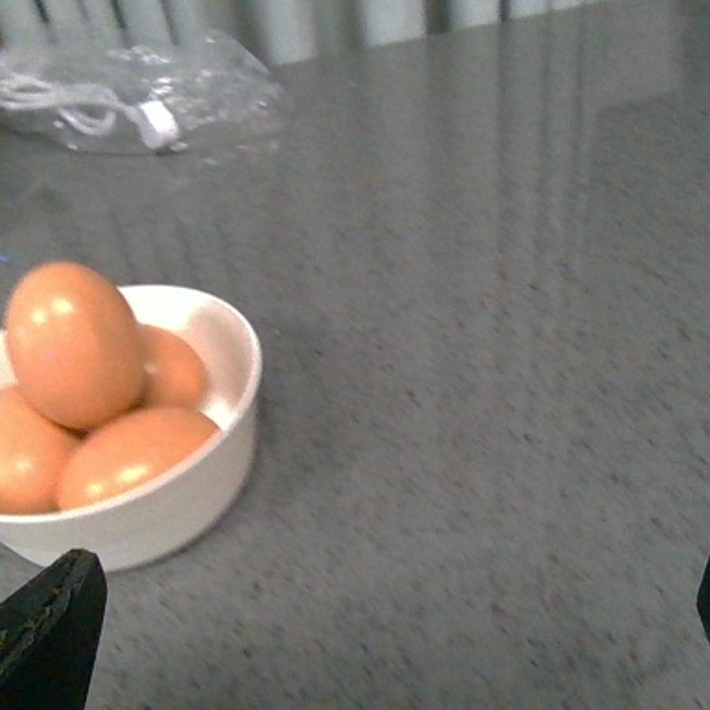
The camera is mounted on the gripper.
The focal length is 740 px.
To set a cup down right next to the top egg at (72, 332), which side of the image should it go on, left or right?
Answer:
left
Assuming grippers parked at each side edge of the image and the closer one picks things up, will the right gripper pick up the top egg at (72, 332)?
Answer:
no
